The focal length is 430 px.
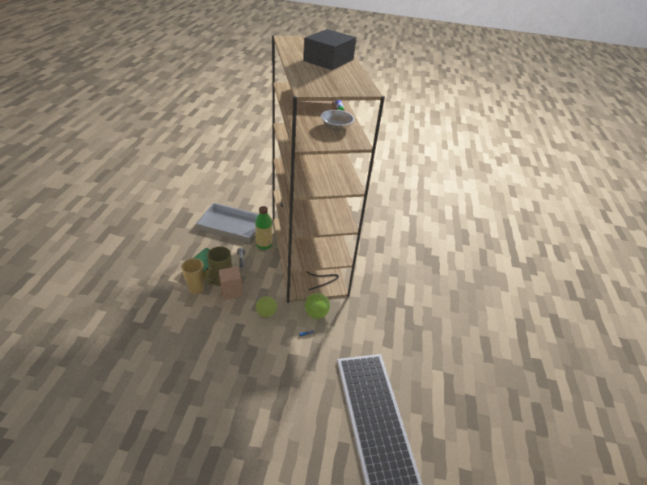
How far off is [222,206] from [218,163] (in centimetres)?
35.7

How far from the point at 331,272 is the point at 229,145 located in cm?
95.2

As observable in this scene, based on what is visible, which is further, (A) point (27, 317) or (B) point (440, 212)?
(B) point (440, 212)

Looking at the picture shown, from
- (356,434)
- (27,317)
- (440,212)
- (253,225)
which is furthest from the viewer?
(440,212)

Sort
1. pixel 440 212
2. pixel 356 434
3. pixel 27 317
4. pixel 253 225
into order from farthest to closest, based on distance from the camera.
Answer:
pixel 440 212
pixel 253 225
pixel 27 317
pixel 356 434

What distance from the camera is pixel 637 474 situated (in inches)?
41.89

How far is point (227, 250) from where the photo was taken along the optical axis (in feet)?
4.567

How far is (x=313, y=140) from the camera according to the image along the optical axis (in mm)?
1072

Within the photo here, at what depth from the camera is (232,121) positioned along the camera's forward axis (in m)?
2.264

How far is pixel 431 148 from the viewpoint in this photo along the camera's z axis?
221.5 centimetres

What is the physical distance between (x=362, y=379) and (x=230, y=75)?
2.204 metres

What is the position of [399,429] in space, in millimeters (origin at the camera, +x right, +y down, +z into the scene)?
(190, 470, 1085)

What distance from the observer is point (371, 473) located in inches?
39.60

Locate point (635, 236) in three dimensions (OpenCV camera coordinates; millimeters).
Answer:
(1291, -25, 1790)

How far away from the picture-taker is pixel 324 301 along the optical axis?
1310mm

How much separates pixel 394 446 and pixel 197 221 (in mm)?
1018

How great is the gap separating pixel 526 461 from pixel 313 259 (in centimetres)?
76.9

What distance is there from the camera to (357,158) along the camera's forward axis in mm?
2081

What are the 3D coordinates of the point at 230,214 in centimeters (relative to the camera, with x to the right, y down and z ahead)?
(-36.2, -10.9, 168.8)

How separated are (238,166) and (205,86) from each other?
906mm

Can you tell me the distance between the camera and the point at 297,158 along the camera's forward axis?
49.60 inches

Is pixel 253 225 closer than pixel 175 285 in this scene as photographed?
No

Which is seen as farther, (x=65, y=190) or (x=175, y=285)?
(x=65, y=190)
